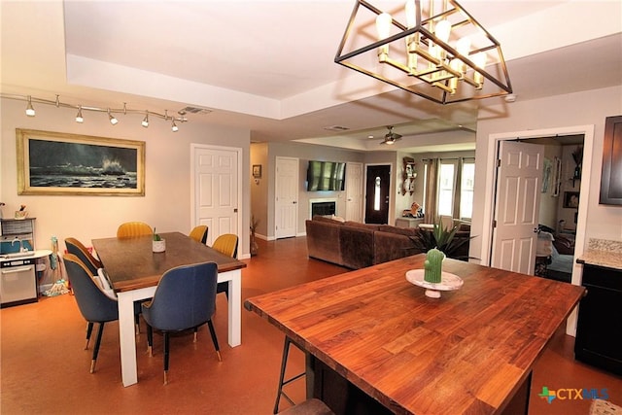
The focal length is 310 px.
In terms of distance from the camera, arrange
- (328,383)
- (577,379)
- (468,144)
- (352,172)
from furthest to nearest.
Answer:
(352,172), (468,144), (577,379), (328,383)

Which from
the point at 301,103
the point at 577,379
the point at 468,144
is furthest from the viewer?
the point at 468,144

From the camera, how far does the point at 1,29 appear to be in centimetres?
201

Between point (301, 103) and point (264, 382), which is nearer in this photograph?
point (264, 382)

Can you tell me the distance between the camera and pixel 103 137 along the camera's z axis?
4.16 metres

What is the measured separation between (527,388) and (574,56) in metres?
2.21

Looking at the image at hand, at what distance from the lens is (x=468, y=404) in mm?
865

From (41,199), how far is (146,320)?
9.01 feet

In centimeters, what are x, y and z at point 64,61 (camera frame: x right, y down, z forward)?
(-202, -120, 255)

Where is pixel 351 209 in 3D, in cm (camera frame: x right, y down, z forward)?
(125, 6, 962)

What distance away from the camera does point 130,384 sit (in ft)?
7.33

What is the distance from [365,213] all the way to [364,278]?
26.4 feet

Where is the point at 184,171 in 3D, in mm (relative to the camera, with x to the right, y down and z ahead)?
(-2004, -568, 4918)

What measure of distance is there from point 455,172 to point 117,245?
8246mm

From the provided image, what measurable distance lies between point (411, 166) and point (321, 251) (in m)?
4.95

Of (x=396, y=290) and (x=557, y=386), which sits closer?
(x=396, y=290)

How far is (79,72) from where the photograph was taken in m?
3.02

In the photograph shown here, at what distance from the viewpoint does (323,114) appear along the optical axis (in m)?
4.12

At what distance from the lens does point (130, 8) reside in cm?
213

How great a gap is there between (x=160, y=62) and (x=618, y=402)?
15.4 ft

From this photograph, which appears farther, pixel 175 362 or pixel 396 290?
pixel 175 362

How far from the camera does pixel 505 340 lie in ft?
4.01

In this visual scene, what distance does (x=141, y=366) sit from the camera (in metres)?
2.46
